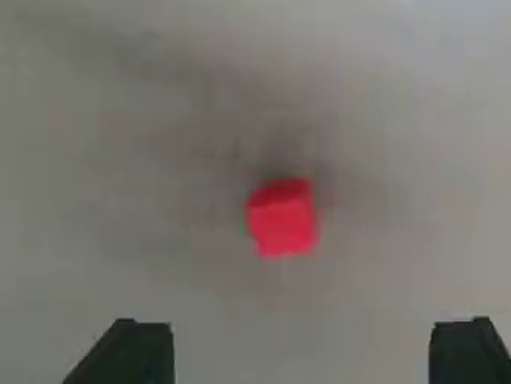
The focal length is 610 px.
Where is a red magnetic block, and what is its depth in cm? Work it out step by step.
Position in the image: (282, 205)
Opposite edges: (276, 182), (288, 256)
Apparent span = √((288 − 276)² + (256 − 182)²) = 75 px
Real span ≈ 4.7 cm
Depth = focal length × real span / apparent span = 610 × 4.7 / 75 = 38.2 cm
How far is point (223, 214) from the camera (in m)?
0.392
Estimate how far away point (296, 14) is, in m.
0.357
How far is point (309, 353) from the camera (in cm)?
41.8
